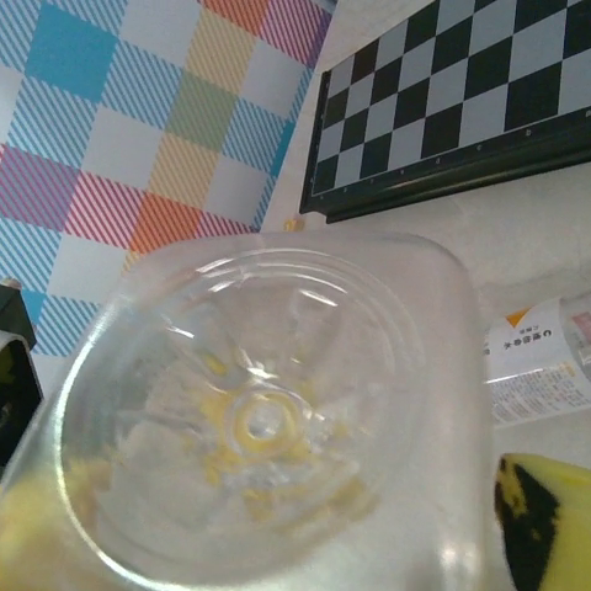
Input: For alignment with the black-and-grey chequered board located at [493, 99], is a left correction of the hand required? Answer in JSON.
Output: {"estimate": false}
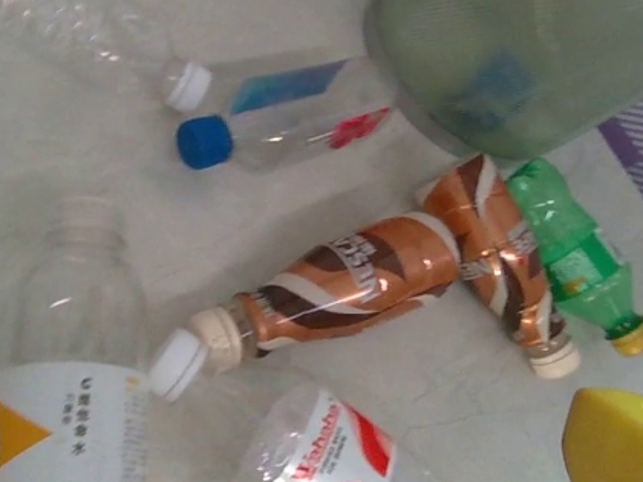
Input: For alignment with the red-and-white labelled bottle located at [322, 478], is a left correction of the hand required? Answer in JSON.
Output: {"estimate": false}
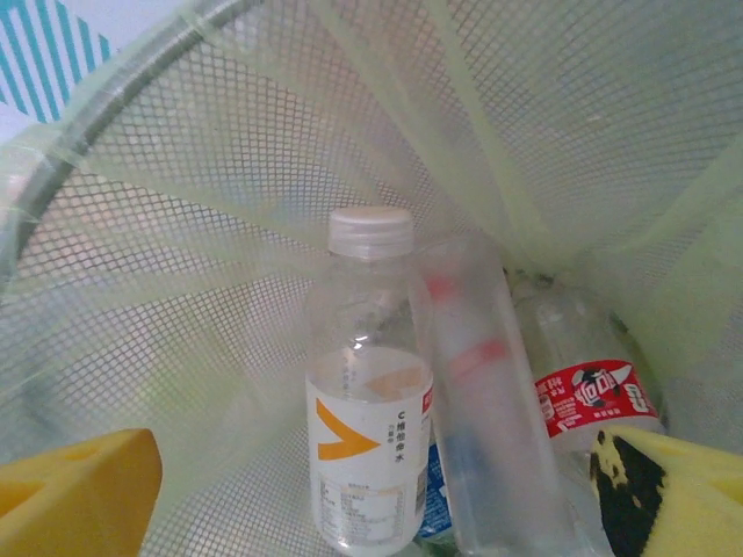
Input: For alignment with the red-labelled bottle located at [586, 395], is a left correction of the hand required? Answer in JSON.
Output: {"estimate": false}
